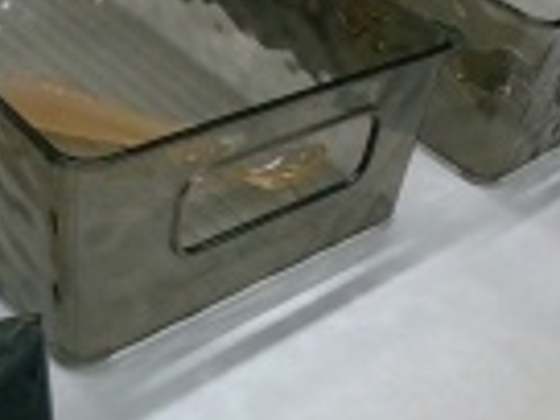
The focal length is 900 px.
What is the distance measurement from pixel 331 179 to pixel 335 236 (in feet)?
0.096

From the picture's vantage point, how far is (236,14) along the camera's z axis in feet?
1.278

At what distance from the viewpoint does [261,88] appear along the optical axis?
0.392 meters

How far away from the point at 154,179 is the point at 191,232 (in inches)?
3.13

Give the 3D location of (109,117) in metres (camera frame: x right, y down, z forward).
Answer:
(-0.067, -0.036, 0.363)

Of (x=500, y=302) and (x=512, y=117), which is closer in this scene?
(x=500, y=302)

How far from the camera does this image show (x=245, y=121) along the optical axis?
0.820ft

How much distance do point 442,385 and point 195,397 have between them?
0.081m

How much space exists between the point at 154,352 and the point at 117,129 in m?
0.110

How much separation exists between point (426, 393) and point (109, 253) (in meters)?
0.111

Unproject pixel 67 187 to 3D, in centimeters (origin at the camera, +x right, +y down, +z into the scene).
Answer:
(-5.2, -0.5, 22.5)

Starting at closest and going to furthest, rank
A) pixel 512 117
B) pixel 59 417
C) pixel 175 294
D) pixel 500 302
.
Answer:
pixel 59 417, pixel 175 294, pixel 500 302, pixel 512 117

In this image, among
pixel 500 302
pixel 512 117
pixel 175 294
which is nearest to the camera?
pixel 175 294

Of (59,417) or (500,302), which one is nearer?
(59,417)

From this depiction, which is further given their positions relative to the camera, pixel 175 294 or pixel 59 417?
pixel 175 294

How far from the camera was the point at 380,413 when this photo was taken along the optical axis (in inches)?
10.76

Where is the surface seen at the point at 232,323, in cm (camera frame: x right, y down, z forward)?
(-1.5, 3.8, 29.5)

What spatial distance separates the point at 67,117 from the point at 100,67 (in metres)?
0.056

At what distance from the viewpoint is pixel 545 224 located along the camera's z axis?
36.8cm

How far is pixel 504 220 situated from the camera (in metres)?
0.367

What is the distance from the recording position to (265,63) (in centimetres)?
38.6

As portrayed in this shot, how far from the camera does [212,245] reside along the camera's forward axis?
10.91 inches

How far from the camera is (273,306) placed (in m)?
0.304
